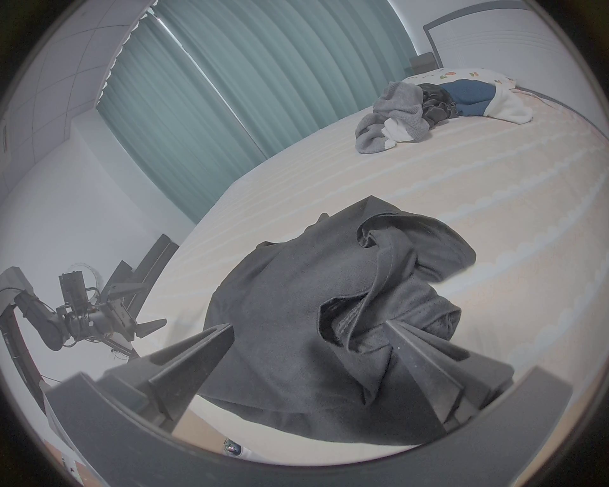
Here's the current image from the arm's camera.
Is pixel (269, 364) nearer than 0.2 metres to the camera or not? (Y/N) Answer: Y
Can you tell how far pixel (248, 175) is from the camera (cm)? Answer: ~121.3 centimetres
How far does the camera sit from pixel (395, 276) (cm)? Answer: ~11.6 centimetres
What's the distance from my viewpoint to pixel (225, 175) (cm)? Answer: ~169.4 centimetres
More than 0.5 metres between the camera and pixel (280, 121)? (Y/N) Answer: Y
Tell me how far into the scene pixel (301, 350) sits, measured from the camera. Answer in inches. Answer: ~5.0 inches
